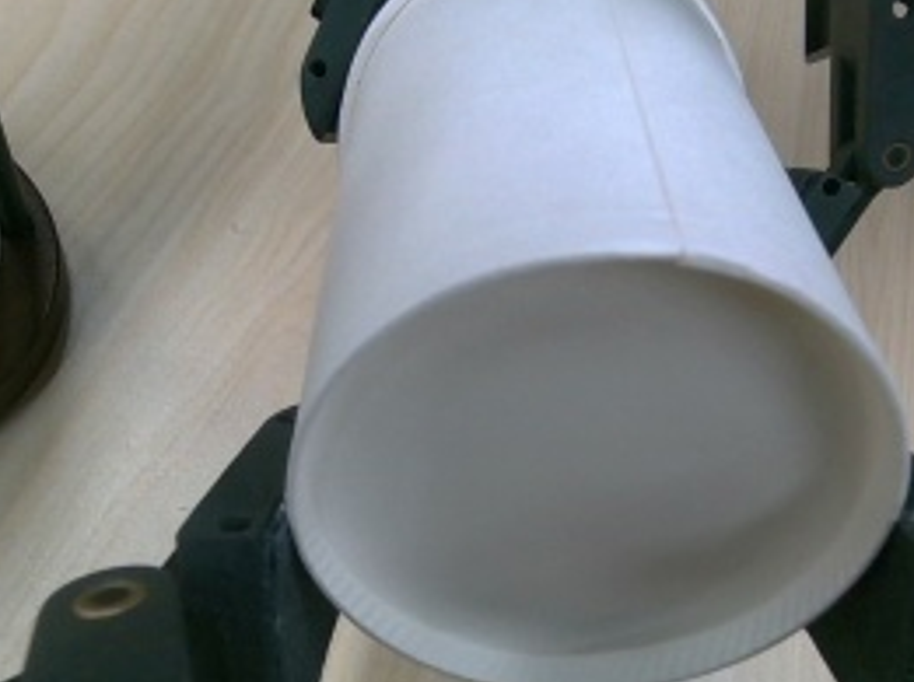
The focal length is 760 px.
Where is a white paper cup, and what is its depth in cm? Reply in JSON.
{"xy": [604, 456], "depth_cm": 7.3}
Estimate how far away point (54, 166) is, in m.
0.208
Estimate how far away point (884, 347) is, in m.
0.275
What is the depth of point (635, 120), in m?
0.072
